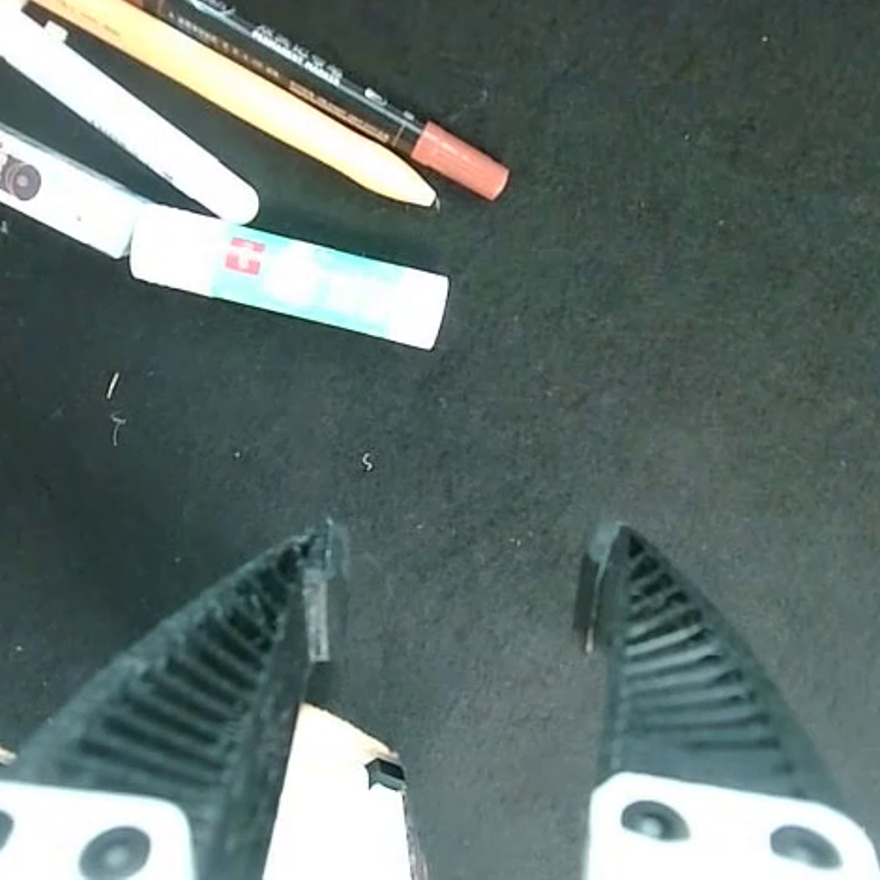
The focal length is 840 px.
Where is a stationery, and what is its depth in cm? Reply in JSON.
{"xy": [137, 128], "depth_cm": 22.1}
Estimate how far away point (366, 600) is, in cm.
26.6
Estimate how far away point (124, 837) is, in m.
0.07
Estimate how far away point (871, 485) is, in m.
0.26
